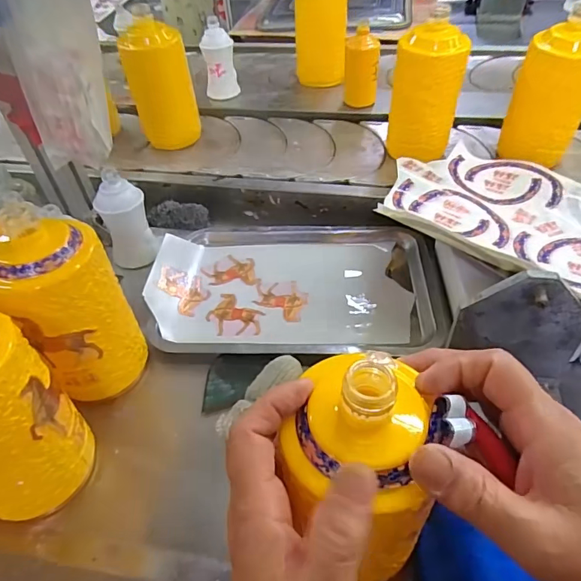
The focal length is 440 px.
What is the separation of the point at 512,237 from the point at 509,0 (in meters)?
0.89

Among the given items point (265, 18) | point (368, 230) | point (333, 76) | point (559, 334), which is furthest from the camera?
point (265, 18)

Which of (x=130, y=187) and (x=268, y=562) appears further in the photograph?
(x=130, y=187)

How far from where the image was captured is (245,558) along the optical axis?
19.0 centimetres

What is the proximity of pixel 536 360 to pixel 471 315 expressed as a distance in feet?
0.27

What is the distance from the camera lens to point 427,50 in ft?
1.82

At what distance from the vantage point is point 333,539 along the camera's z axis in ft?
0.58

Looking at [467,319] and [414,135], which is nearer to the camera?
[467,319]

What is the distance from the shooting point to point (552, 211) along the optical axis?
51.9cm

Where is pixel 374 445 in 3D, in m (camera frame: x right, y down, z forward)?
(0.039, 0.072, 0.206)

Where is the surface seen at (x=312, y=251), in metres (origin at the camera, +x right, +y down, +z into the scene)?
(0.028, -0.049, 0.561)

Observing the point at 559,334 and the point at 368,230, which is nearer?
the point at 559,334

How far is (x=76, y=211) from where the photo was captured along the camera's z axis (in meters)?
0.56

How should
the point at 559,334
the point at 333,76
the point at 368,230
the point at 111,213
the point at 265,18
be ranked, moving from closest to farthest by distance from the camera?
the point at 559,334 < the point at 111,213 < the point at 368,230 < the point at 333,76 < the point at 265,18

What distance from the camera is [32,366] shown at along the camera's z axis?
0.976ft

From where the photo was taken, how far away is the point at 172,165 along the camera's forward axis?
0.68 m

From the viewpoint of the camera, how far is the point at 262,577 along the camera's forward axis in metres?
0.18

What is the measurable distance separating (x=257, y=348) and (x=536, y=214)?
14.11 inches

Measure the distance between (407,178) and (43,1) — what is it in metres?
0.41

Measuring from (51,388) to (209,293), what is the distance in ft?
0.74

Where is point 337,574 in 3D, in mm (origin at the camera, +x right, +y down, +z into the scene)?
(18, 110, 173)

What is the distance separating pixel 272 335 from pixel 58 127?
11.37 inches

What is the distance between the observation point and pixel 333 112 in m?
0.75
